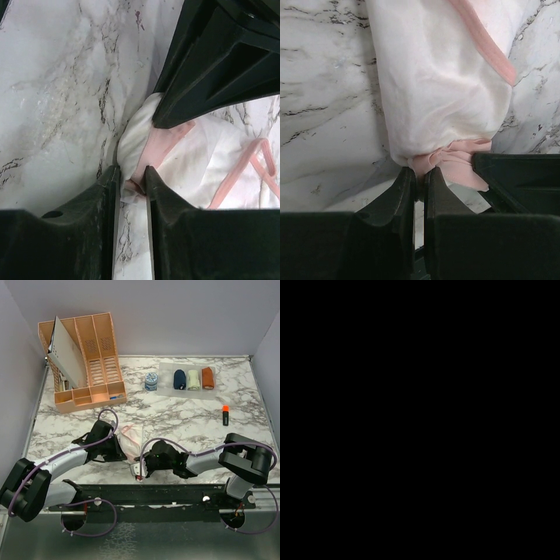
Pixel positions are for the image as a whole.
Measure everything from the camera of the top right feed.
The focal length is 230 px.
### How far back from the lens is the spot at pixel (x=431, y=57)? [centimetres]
11.7 centimetres, roughly.

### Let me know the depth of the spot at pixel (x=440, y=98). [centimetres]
I'd estimate 12.6 centimetres.

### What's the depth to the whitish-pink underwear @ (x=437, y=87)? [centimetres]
It's about 12.2 centimetres away.

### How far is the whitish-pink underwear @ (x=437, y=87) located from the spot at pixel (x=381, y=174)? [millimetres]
approx 65 millimetres

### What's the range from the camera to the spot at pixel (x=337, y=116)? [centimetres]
Its depth is about 11.4 centimetres.

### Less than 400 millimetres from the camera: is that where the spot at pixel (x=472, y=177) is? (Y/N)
Y

